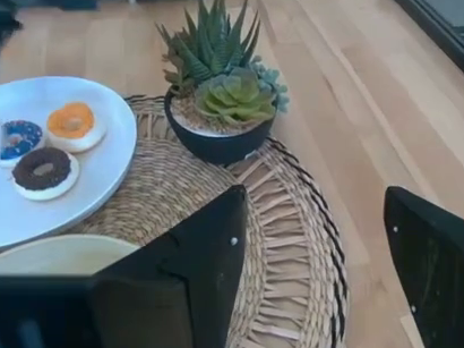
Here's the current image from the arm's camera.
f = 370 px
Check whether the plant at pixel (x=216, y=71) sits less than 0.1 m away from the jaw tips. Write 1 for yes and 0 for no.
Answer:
0
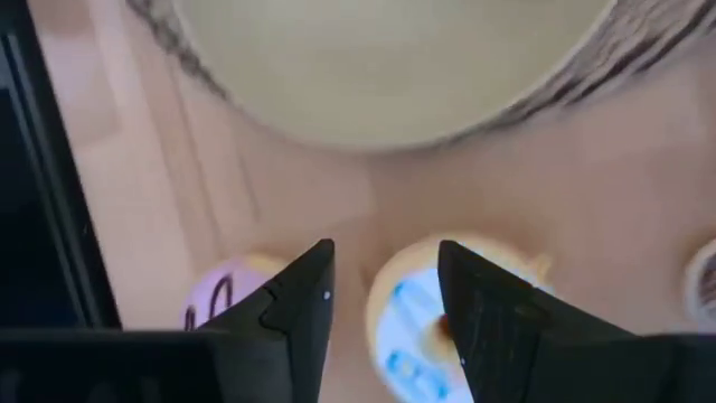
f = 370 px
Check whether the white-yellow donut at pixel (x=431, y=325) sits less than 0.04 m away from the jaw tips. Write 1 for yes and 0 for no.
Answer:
0
